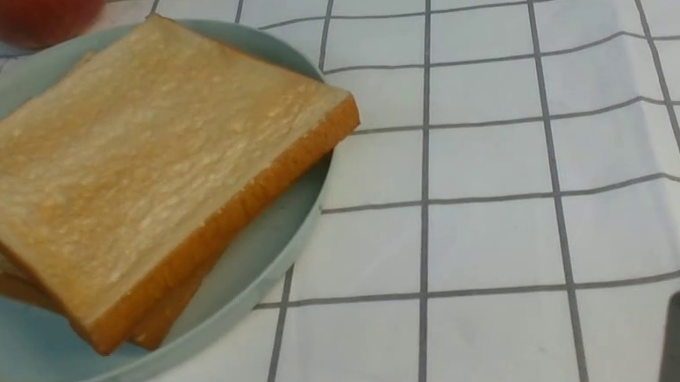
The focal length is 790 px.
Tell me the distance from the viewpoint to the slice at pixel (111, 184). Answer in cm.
26.7 cm.

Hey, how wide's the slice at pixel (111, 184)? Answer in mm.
111 mm.

